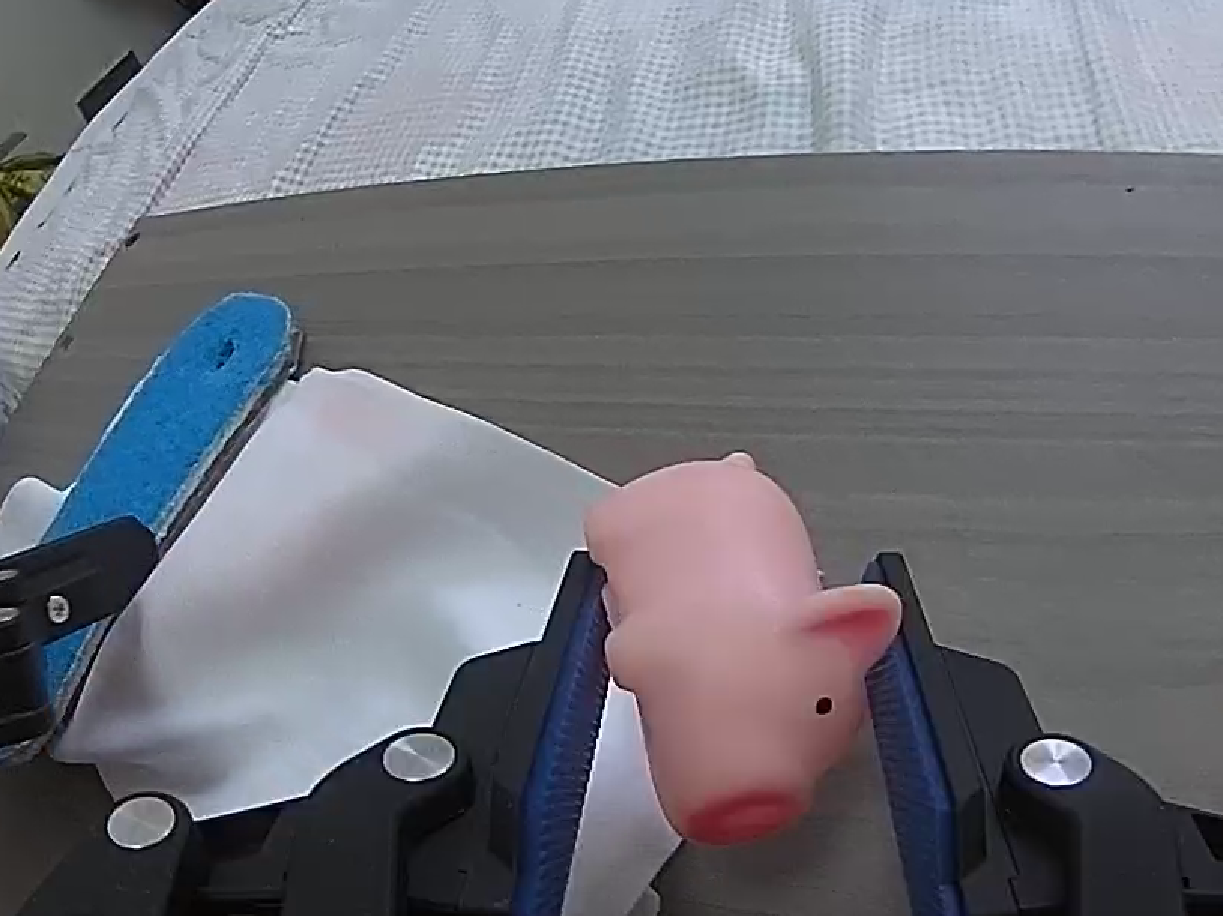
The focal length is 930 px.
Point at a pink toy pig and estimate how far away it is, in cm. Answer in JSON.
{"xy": [741, 661], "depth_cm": 9.8}
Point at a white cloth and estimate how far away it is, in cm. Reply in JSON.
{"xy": [382, 539], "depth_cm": 16.3}
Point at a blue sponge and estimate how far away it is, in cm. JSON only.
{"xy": [223, 370], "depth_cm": 21.2}
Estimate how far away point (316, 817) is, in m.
0.07
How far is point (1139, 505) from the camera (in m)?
0.15
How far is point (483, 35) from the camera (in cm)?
50.9
